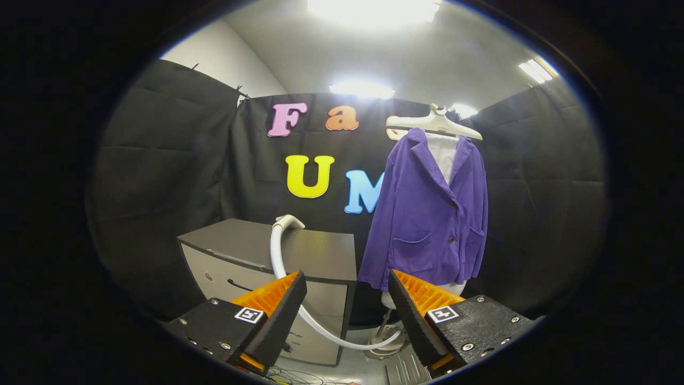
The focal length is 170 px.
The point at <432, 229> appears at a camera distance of 19.8 in.
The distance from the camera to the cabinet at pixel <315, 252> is 18.1 in.
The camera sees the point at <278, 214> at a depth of 42.7 in.
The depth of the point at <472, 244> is 18.8 in.
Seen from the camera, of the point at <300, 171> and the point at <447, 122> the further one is the point at <300, 171>.
